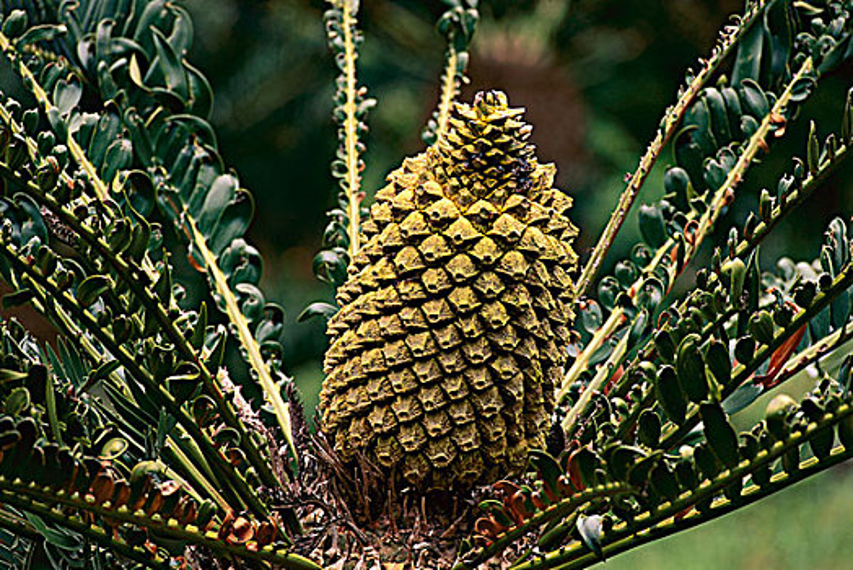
How broad is the cycad cone @ (454,310)? Measure in cm. Number only. -> 24
Need the cycad cone @ (454,310)'s length. Measure in cm. Number only. -> 41
